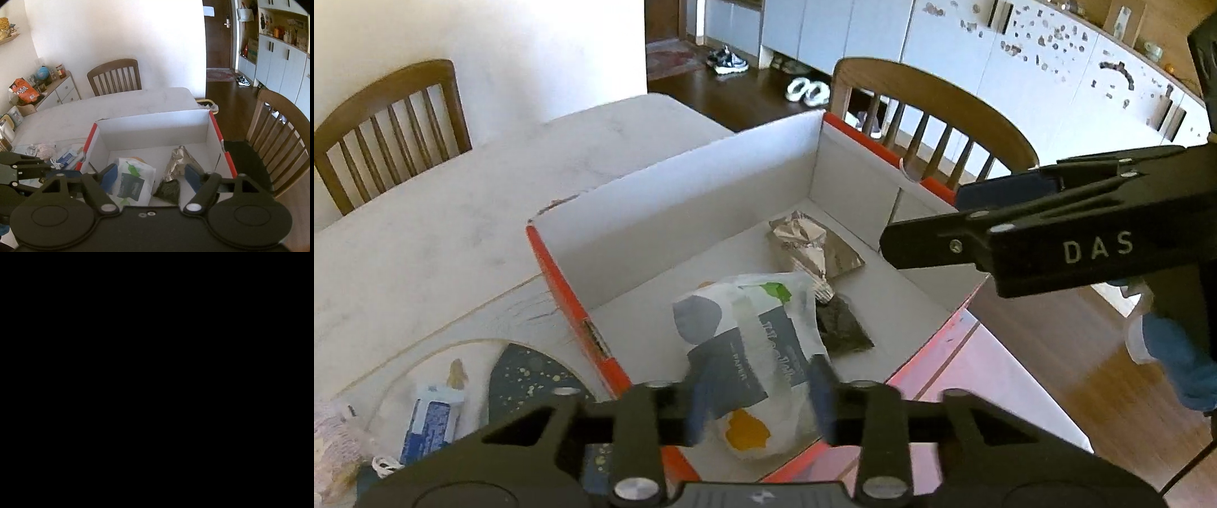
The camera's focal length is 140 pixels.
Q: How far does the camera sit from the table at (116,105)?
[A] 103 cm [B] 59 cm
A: [B] 59 cm
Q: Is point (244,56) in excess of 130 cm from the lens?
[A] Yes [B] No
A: [A] Yes
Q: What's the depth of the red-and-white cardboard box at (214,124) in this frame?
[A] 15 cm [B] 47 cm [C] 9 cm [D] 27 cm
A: [D] 27 cm
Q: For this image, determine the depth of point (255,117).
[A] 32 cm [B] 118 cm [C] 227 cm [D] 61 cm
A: [D] 61 cm
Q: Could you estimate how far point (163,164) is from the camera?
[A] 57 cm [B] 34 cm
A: [B] 34 cm
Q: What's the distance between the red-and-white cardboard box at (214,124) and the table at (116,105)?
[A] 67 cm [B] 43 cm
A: [B] 43 cm
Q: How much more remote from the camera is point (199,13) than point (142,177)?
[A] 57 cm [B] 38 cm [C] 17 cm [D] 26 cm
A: [A] 57 cm
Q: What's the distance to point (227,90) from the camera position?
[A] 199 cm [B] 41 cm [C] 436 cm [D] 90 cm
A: [A] 199 cm
